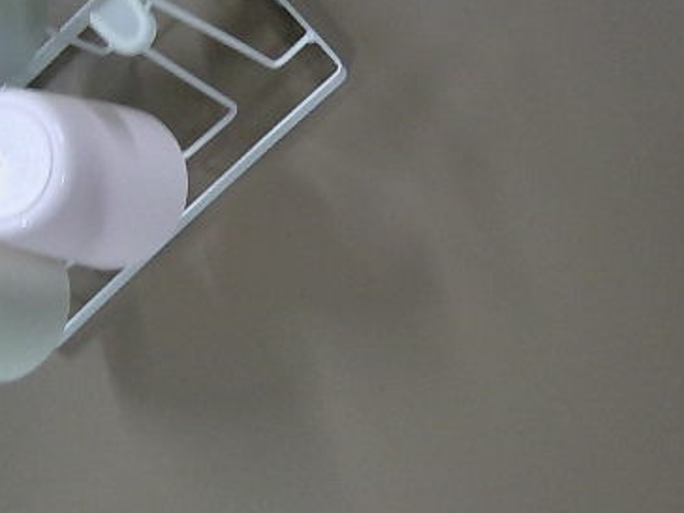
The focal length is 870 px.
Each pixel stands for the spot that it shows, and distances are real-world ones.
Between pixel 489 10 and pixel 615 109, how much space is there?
8.2cm

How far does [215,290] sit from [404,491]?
0.144m

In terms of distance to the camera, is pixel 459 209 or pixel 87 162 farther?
pixel 459 209

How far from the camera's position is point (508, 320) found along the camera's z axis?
434 millimetres

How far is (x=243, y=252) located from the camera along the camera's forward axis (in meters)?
0.466

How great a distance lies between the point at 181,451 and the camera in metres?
0.466

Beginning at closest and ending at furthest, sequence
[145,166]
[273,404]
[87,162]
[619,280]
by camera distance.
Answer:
[87,162] → [145,166] → [619,280] → [273,404]

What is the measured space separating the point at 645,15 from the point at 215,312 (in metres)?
0.267

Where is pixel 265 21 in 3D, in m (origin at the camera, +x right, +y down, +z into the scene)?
(-0.041, -0.126, 0.469)

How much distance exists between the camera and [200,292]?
18.49 inches

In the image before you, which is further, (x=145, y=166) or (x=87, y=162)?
(x=145, y=166)

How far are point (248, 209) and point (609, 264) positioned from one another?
187 mm

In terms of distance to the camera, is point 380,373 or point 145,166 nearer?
point 145,166

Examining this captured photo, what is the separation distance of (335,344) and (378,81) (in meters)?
0.139

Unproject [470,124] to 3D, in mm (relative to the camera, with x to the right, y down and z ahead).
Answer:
(66, -67, 444)

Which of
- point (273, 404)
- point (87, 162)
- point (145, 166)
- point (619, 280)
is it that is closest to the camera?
point (87, 162)

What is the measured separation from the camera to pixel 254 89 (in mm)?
468

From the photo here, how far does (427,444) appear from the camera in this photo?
439 millimetres

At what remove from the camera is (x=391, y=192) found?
1.479 ft

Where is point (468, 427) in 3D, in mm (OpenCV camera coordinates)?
(63, 85, 435)

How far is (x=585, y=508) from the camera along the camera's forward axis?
421 millimetres

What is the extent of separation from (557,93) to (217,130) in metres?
0.178

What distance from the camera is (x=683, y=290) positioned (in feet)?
1.372
